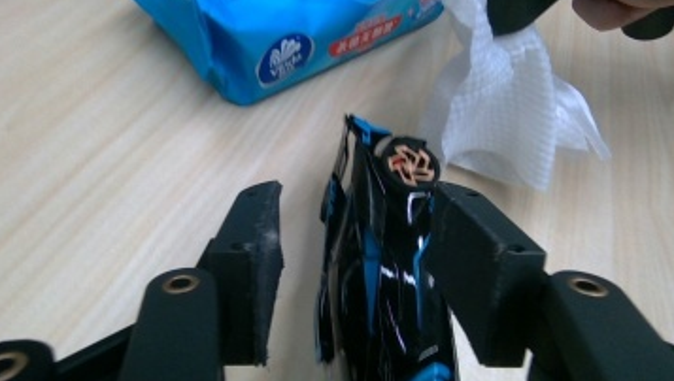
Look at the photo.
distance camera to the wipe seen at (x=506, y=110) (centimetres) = 19
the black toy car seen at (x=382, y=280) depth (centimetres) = 11
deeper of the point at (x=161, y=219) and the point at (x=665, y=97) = point at (x=665, y=97)
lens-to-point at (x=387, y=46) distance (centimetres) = 29
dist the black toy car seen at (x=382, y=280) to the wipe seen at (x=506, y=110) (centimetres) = 12
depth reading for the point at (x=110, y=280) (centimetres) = 17
